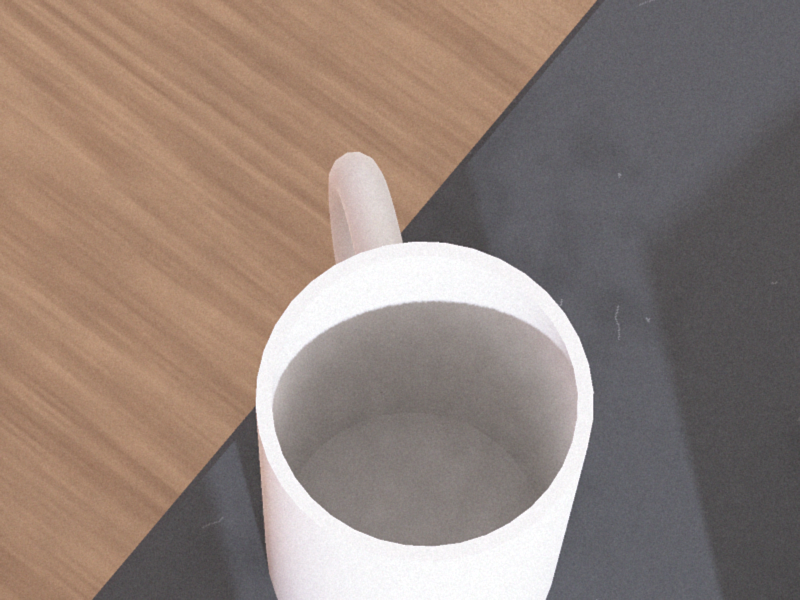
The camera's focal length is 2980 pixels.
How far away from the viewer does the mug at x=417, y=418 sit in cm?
67.9
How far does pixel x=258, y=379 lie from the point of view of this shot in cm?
57.9
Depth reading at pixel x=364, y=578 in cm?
58.5
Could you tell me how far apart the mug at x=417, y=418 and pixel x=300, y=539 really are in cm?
9.4
